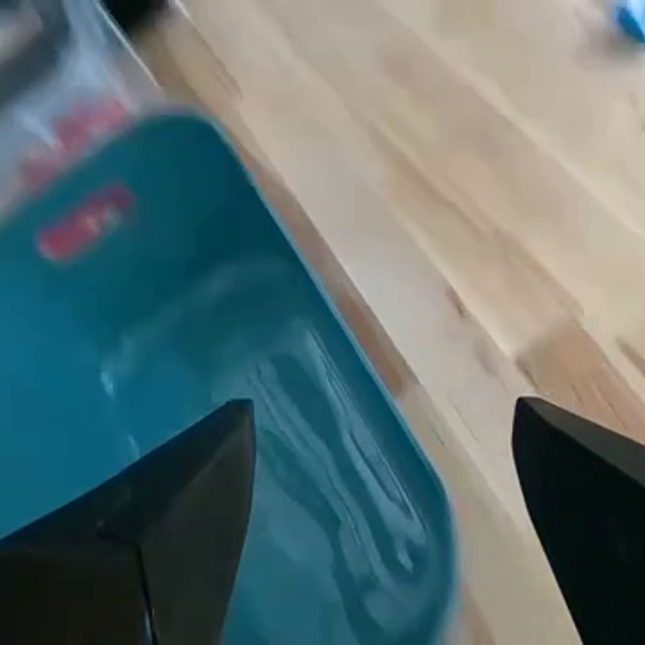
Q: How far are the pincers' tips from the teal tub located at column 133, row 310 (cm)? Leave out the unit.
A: 30.0
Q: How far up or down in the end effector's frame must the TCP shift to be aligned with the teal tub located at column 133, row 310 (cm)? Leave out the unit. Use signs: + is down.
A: 6.8
